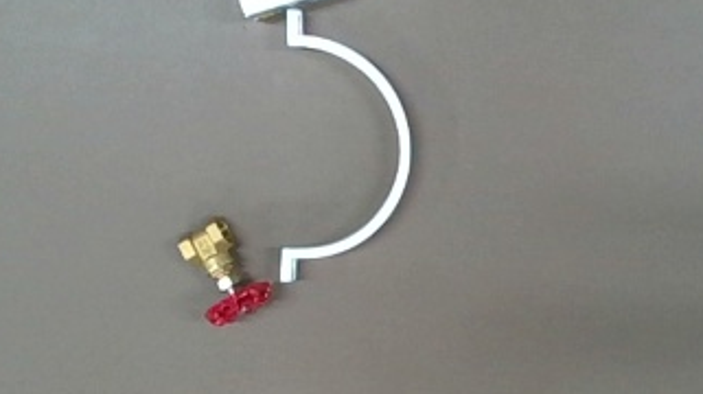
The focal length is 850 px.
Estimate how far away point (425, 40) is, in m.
0.621
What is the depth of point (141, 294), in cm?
65.5
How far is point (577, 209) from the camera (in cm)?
63.5
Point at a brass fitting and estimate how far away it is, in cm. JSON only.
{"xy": [211, 244], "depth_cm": 62.6}
